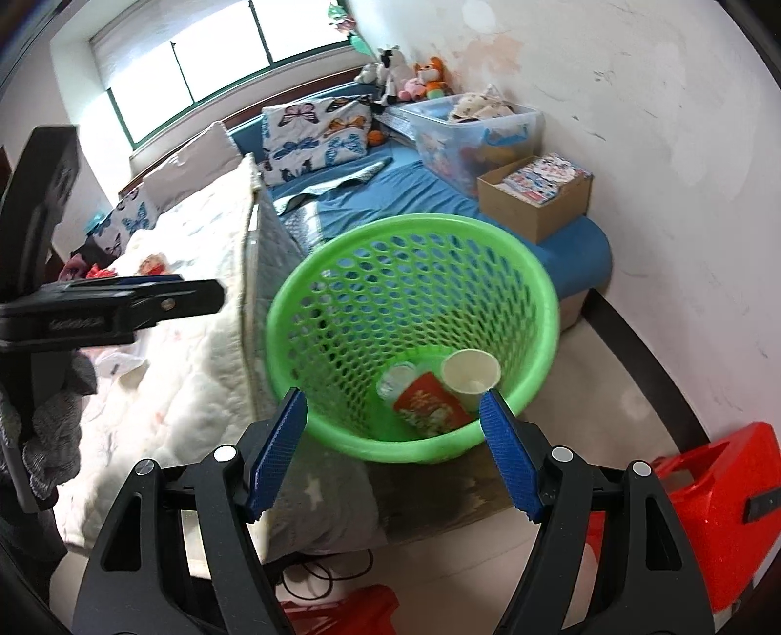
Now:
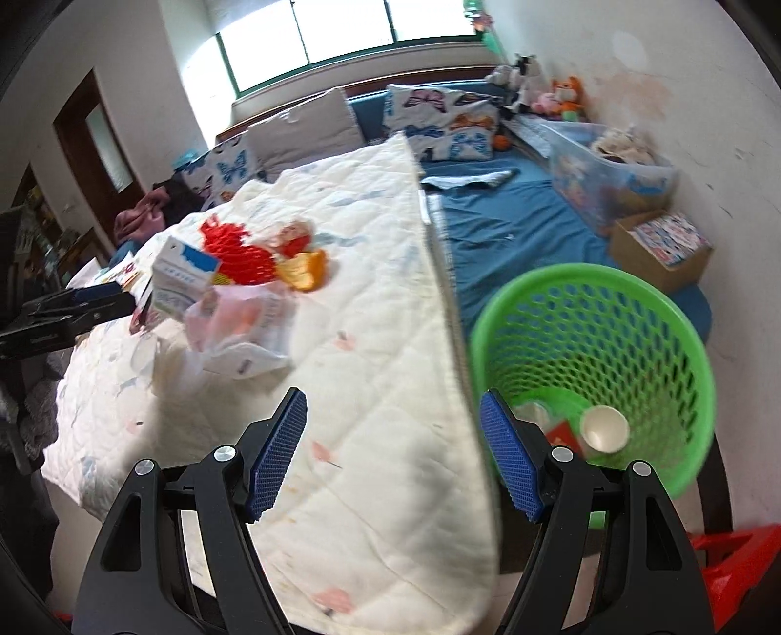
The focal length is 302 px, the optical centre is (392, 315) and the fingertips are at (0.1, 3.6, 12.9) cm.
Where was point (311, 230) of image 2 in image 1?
[163, 260]
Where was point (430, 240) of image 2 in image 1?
[246, 241]
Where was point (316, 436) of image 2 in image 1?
[157, 407]
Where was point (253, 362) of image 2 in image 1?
[120, 365]
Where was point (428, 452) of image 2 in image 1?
[213, 399]
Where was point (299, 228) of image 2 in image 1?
[153, 260]
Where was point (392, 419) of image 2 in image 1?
[196, 381]
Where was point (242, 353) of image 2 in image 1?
[112, 359]
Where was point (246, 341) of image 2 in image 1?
[117, 351]
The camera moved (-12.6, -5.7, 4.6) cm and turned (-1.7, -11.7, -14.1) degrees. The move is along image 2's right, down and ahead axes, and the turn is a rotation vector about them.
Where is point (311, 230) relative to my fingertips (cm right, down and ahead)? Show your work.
Match in image 1: (163, 260)
Lens distortion: too large to triangulate
Depth by eye ≈ 33.9 cm
Right of the camera ≈ -9.6 cm
Down from the camera ≈ -10.0 cm
Offset = (right, down, depth) - fingertips = (-9.6, -10.0, 33.9) - (0.1, 3.6, 12.9) = (-9.7, -13.6, 21.0) cm
Would the fingertips close on that exact spot? no
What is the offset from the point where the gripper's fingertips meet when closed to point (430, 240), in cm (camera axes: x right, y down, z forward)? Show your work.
Match in image 1: (246, 241)
Lens distortion: too large to triangulate
Depth by eye ≈ 32.8 cm
Right of the camera ≈ 4.2 cm
Down from the camera ≈ -8.3 cm
Offset = (right, down, depth) - fingertips = (4.2, -8.3, 32.8) - (0.1, 3.6, 12.9) = (4.1, -11.9, 19.9) cm
Would the fingertips close on that exact spot? no
